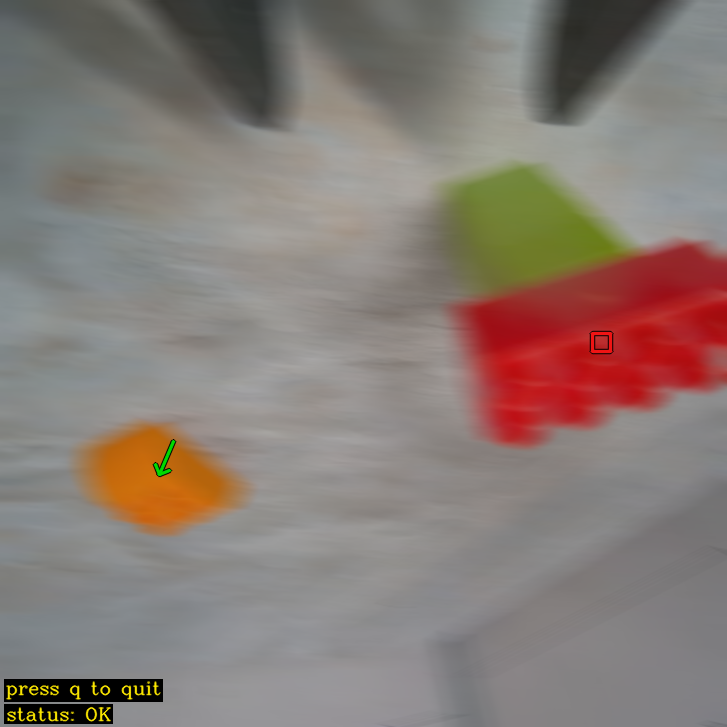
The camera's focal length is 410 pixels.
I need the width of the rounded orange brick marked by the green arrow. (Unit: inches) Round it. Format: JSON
{"estimate_in": 2}
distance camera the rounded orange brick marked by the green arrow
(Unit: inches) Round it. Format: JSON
{"estimate_in": 7}
